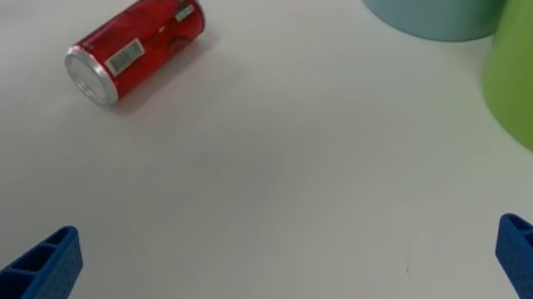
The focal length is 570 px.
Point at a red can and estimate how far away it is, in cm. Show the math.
Position in the image: (111, 62)
Endpoints: (117, 16), (156, 68)
Apparent span = √((156 − 117)² + (68 − 16)²) = 65 px
True span ≈ 4.8 cm
Distance from the camera = focal length × true span / apparent span = 570 × 4.8 / 65 = 42.1 cm
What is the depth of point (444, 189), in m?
0.392
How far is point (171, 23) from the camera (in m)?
0.437
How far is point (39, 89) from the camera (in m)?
0.440
